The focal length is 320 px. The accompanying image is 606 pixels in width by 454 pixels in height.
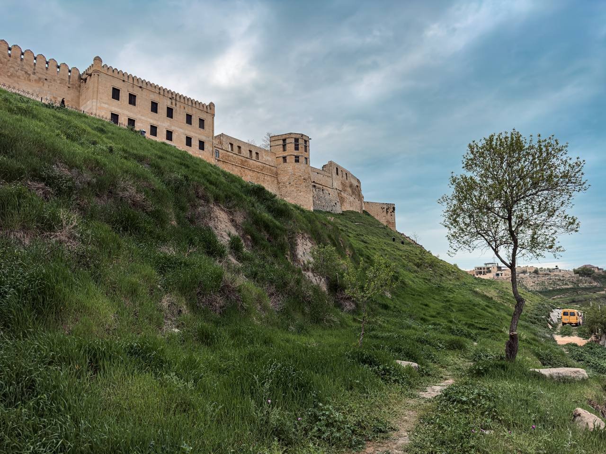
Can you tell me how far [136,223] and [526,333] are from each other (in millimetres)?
24518

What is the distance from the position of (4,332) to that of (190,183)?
1016 cm

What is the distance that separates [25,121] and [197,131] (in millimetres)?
29822

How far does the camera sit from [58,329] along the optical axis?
523cm

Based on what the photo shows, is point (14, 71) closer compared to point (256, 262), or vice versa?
point (256, 262)

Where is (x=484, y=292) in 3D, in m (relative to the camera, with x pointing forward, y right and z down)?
(33.31, 18.94, 6.86)

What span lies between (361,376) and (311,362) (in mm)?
1173

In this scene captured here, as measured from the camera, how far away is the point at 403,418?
5766mm

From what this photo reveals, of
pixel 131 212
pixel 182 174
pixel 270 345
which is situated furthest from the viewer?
pixel 182 174

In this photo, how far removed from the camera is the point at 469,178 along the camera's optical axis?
12938 millimetres

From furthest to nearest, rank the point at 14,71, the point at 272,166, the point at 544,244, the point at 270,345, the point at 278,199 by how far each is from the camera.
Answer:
the point at 272,166, the point at 14,71, the point at 278,199, the point at 544,244, the point at 270,345

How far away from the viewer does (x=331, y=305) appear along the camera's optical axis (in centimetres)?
1579

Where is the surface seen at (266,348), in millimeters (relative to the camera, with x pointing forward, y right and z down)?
(7496, -864, 2858)

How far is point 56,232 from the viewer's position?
724 centimetres

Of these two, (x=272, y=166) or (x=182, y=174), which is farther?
(x=272, y=166)

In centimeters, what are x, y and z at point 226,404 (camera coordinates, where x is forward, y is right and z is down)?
(473, -113, 264)

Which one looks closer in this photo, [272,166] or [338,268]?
[338,268]

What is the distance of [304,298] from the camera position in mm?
14141

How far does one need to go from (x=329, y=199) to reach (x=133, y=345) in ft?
196

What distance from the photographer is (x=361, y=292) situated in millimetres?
11984

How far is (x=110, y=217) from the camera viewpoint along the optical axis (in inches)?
368

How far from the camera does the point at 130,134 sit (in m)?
19.6

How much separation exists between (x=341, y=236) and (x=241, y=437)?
22.2m
